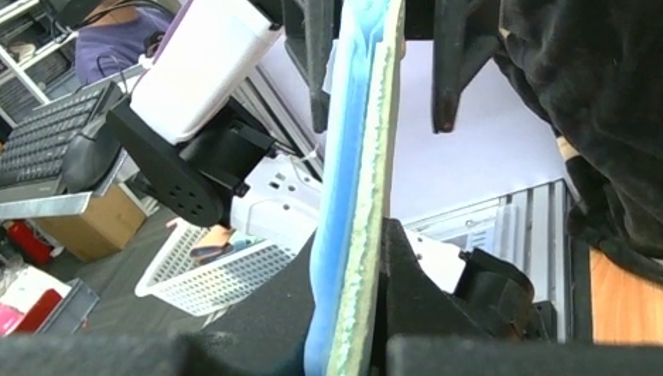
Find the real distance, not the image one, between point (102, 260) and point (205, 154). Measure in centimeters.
They're about 408 cm apart.
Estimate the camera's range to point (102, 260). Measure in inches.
That's 169 in.
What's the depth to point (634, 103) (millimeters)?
Depth: 462 mm.
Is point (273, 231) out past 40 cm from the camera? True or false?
True.
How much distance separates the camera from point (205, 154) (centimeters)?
It's roughly 50 cm from the lens.
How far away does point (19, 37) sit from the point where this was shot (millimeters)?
Around 4341 mm.
